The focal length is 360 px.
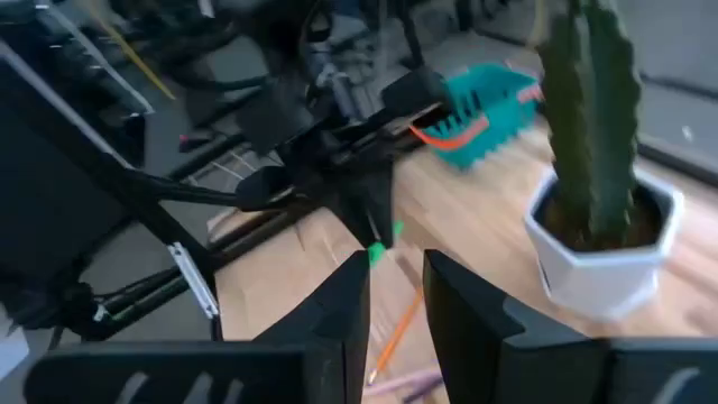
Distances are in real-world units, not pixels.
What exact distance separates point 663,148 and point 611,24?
0.44m

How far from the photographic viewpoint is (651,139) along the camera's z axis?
0.58 meters

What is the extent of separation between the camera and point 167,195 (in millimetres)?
618

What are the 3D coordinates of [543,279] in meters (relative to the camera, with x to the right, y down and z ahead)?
(0.235, 0.102, 0.477)

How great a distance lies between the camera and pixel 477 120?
610 millimetres

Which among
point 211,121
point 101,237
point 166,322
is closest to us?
point 166,322

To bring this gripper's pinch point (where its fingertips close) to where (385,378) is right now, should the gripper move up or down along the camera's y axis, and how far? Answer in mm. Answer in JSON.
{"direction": "down", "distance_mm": 210}

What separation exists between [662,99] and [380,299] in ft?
6.50

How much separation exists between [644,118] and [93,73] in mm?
3801

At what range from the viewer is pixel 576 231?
385mm

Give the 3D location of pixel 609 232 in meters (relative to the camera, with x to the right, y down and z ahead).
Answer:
(0.251, 0.031, 0.370)

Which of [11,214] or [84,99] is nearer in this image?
[11,214]

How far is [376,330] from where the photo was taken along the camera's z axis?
52.3 cm

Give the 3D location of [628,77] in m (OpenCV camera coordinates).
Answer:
(0.185, -0.088, 0.253)

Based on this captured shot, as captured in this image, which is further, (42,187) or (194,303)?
(42,187)

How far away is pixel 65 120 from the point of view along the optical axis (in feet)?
1.67

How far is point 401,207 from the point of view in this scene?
68.1cm

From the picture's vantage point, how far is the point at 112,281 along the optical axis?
2331mm

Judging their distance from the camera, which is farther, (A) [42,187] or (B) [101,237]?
(B) [101,237]

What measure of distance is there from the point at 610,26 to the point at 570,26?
0.079 ft

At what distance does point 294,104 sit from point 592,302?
39.8 centimetres

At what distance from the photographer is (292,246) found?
0.71 m

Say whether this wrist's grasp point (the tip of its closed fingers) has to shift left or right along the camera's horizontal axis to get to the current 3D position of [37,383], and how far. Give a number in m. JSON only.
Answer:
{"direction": "left", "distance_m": 0.042}

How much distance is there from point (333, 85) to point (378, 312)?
1.302ft

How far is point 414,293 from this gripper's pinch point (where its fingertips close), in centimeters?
45.2

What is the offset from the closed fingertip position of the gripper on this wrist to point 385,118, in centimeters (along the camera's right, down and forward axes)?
(0.4, -7.9, 15.5)

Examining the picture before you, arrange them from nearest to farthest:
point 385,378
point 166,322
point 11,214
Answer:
point 385,378 → point 166,322 → point 11,214
